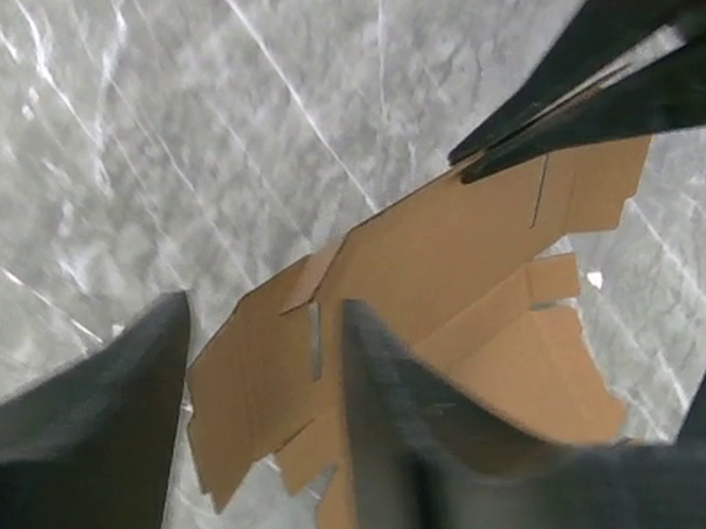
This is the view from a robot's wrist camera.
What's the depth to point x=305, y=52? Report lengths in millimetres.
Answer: 373
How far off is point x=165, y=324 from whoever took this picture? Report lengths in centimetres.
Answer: 11.5
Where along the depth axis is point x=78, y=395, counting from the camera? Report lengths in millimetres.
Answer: 88
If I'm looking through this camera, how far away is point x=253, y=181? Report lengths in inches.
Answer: 13.7
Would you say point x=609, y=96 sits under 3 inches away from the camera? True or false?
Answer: false
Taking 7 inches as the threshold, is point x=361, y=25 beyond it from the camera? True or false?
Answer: true
